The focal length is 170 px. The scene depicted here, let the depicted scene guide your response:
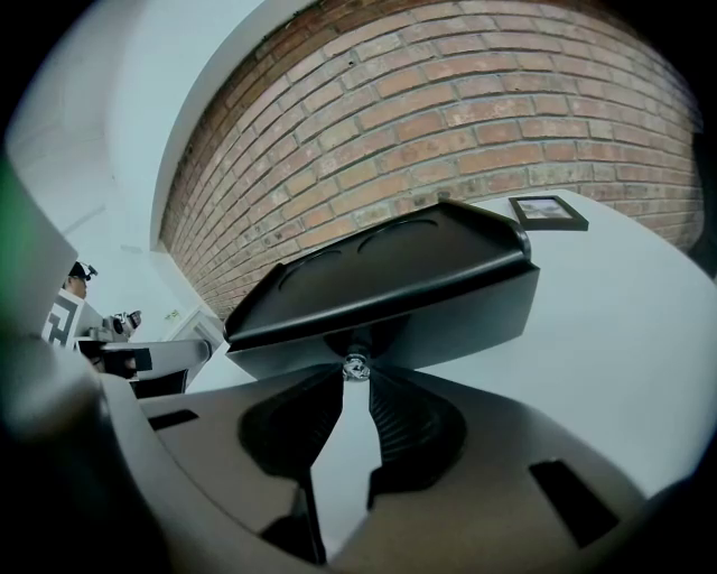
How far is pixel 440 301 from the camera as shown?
0.332 ft

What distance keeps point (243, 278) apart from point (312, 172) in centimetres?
71.2

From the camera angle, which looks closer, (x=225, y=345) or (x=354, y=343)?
(x=354, y=343)

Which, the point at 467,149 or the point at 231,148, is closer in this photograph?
the point at 467,149

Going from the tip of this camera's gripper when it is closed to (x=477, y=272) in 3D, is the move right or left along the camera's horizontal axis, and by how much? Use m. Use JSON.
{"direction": "right", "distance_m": 0.083}

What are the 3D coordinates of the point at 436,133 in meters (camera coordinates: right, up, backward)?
(0.170, 0.339, -0.287)

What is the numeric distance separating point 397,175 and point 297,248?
417 mm

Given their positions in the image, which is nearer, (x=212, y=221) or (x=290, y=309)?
(x=290, y=309)

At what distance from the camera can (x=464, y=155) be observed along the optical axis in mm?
296

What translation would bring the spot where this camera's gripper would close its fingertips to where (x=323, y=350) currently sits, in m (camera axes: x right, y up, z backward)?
(-0.021, 0.004, -0.013)

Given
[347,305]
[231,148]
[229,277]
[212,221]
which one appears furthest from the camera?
[229,277]

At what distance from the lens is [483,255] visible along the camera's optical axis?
83 millimetres

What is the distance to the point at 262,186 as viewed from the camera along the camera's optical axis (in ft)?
1.575

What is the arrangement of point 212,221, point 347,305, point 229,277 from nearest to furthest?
1. point 347,305
2. point 212,221
3. point 229,277

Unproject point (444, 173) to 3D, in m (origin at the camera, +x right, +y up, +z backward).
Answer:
(0.198, 0.264, -0.336)

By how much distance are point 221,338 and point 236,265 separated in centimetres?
57.5

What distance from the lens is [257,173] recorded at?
1.488 feet

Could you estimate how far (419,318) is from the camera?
0.107 meters

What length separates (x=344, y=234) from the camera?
1.682 feet

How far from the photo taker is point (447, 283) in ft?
0.329

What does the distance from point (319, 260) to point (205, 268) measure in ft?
4.148

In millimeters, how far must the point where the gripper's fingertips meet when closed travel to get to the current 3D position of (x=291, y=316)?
54

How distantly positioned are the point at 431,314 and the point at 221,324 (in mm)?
2014

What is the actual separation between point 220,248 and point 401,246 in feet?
3.290

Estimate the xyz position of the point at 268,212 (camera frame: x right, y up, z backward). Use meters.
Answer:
(-0.332, 0.257, -0.536)

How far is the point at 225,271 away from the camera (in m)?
0.850

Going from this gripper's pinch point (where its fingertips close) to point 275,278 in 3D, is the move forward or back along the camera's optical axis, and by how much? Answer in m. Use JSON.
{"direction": "forward", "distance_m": 0.095}
